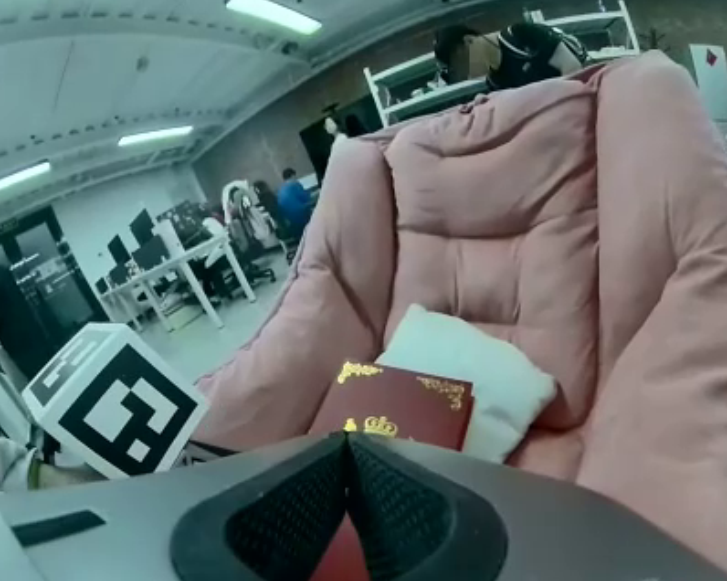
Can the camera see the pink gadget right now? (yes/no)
No.
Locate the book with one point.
(406, 399)
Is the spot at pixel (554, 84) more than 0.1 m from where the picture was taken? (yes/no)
Yes.
